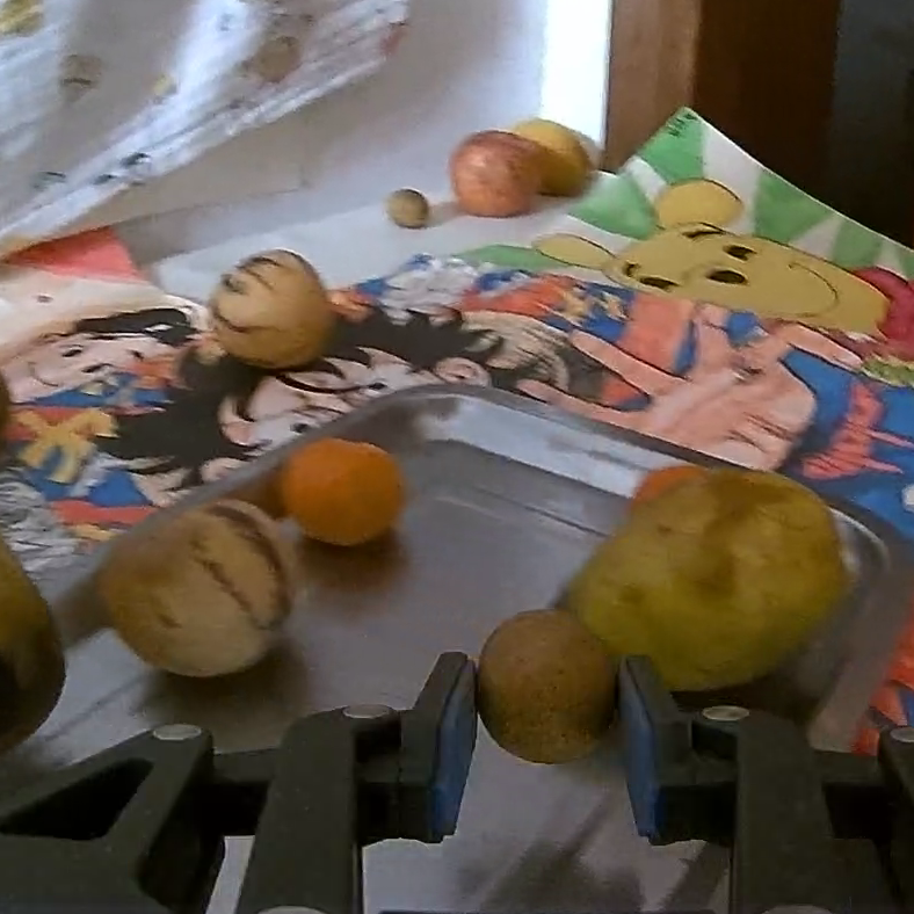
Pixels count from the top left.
Question: The tangerine seen at (x=339, y=490) is how far from the camera?
Answer: Depth: 25.1 cm.

Question: The small brown round fruit seen at (x=545, y=673) is how far from the camera?
Answer: Depth: 13.6 cm.

Question: Determine whether the tangerine seen at (x=339, y=490) is narrower than 6 cm.
Answer: yes

